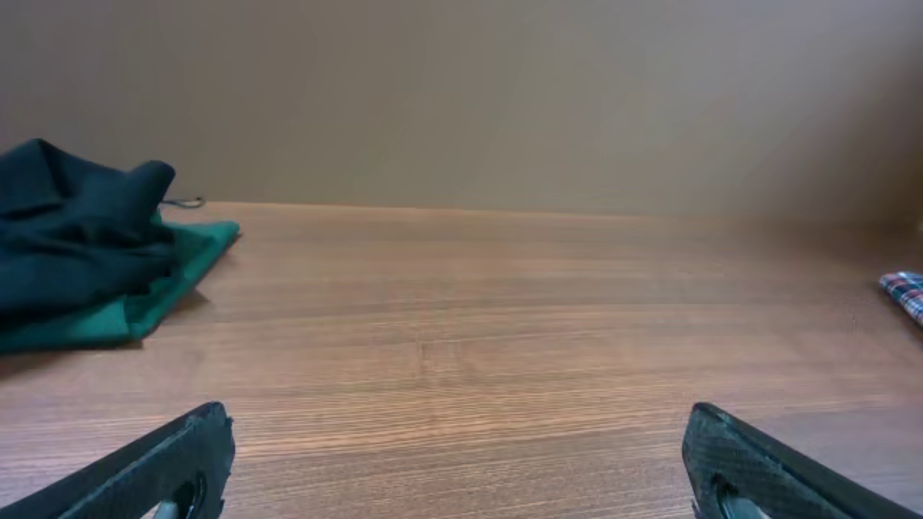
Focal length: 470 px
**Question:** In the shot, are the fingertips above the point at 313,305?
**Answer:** No

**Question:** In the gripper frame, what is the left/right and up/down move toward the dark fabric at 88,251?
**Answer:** Left by 28.0 centimeters and down by 7.4 centimeters

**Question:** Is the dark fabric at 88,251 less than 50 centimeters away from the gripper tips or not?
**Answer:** Yes

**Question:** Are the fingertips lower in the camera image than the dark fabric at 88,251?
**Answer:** Yes

